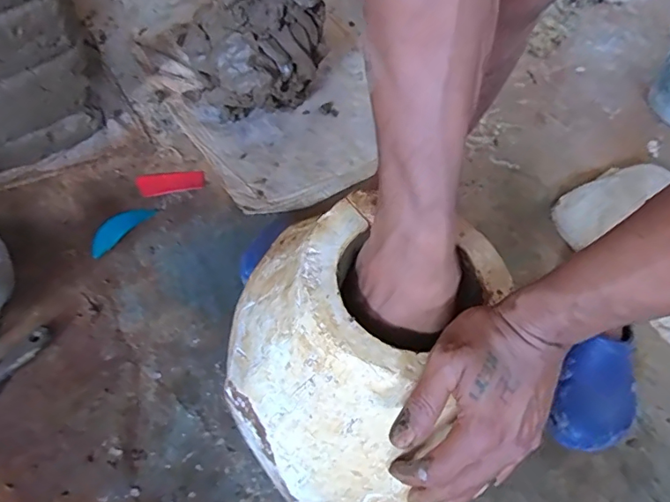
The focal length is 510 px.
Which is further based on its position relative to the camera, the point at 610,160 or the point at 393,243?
the point at 610,160

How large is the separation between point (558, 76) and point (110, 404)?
1074 millimetres

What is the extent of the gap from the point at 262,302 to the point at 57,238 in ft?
1.604

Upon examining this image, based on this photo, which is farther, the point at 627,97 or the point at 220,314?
the point at 627,97

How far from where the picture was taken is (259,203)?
83.5cm

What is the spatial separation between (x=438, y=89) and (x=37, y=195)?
0.740 meters

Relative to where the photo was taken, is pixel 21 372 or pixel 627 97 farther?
pixel 627 97

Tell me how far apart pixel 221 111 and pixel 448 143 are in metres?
0.713

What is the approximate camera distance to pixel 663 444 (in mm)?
705

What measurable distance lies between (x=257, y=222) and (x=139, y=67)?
45.3cm

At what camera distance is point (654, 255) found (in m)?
0.261

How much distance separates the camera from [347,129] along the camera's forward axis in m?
0.966

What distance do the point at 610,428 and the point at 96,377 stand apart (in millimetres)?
668

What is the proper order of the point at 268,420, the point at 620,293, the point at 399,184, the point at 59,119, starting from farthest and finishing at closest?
the point at 59,119
the point at 268,420
the point at 399,184
the point at 620,293

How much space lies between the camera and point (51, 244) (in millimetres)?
748

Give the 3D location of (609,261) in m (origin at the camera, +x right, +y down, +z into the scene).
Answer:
(0.146, 0.005, 0.283)

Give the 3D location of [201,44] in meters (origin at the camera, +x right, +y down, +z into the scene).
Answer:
(-0.250, -0.385, 0.927)

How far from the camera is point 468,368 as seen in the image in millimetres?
331

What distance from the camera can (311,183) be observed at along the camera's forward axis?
880mm

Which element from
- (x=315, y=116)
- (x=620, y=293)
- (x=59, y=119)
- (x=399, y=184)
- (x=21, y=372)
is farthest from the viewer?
(x=315, y=116)

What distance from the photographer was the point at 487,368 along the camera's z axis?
0.330 m

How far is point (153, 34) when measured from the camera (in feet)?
3.429

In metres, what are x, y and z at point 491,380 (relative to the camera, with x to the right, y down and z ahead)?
(0.098, 0.082, 0.328)
